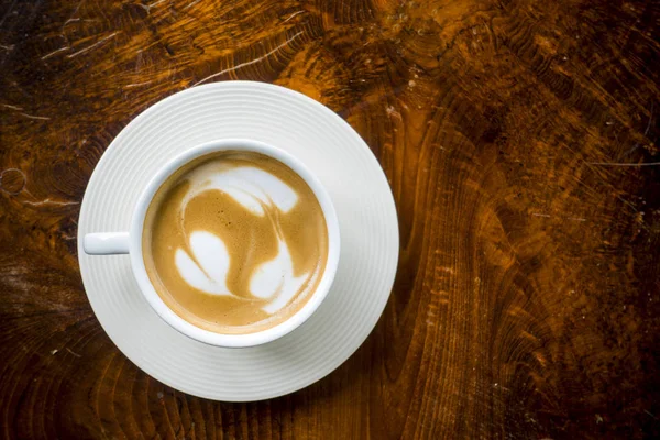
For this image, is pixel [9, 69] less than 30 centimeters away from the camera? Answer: no
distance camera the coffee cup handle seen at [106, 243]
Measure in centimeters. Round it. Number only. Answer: 40
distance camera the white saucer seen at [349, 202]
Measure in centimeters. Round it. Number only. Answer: 43
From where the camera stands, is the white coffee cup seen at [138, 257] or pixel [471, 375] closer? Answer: white coffee cup seen at [138, 257]
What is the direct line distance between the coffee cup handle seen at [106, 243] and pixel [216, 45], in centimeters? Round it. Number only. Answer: 13
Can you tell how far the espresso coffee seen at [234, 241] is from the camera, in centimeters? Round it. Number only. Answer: 43
